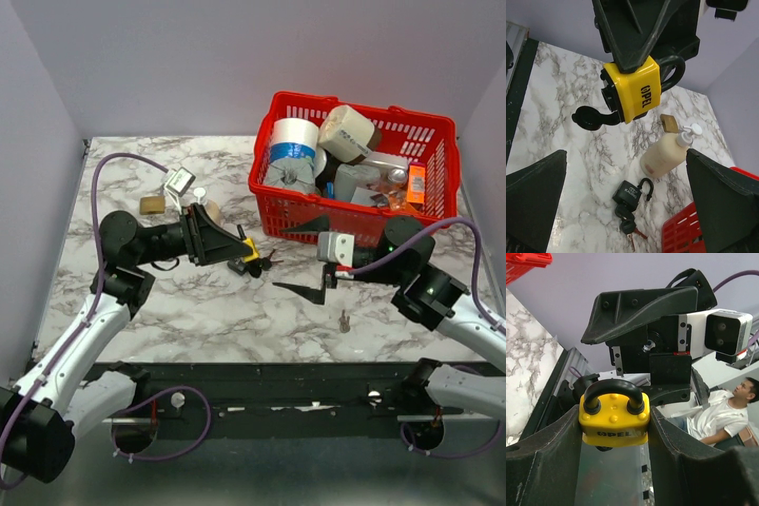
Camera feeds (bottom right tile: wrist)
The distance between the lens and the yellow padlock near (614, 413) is 0.121 meters.
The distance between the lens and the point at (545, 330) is 0.730 meters.
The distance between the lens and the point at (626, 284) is 0.693 meters.
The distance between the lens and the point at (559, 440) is 0.085 meters.
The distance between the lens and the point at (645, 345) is 0.257 meters.
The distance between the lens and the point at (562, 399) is 0.610 meters.
